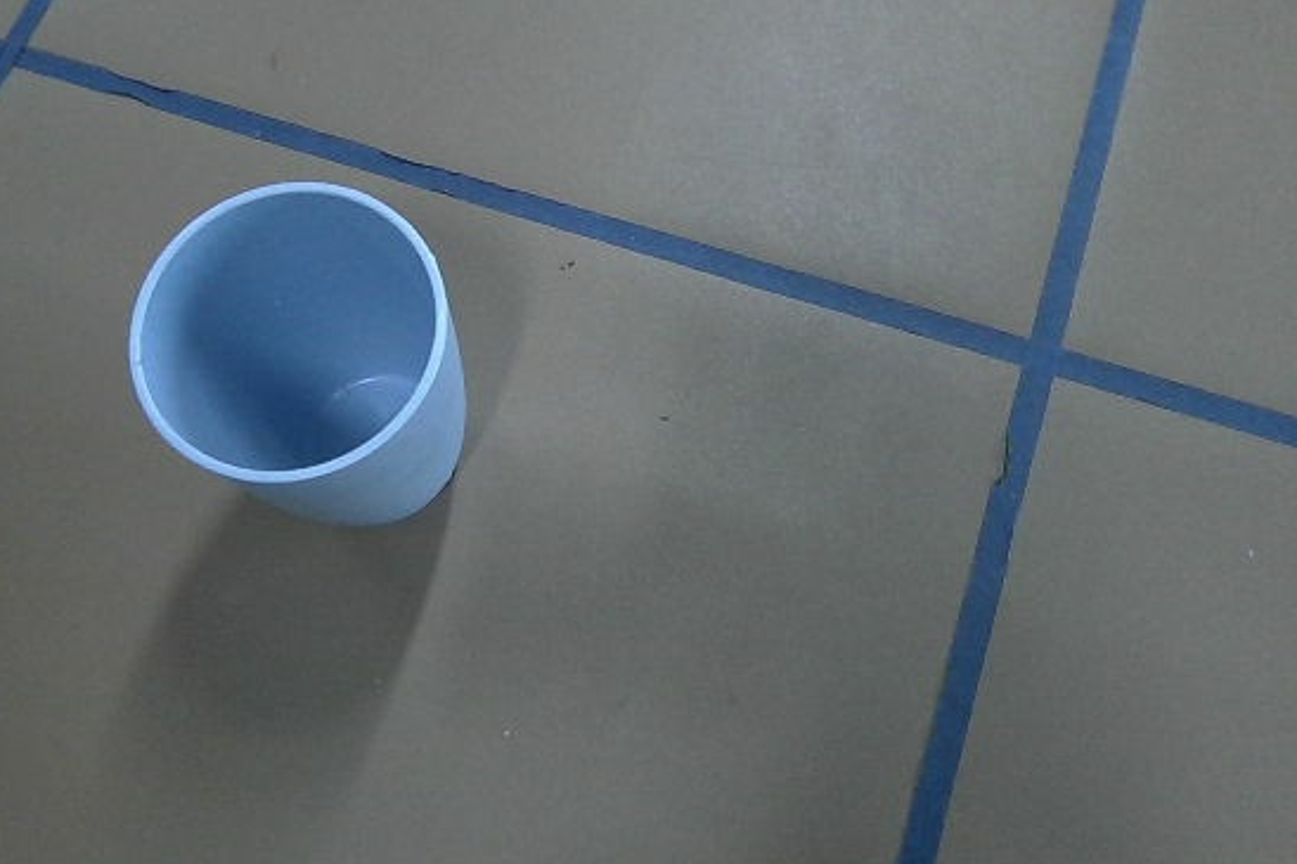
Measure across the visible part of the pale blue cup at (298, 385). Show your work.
True span ≈ 8.4 cm
Endpoints: (298, 183), (298, 512)
Span in the image = 512 - 183 = 329 px
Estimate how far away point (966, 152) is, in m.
0.386
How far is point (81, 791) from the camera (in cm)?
33.4
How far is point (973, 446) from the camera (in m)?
0.350
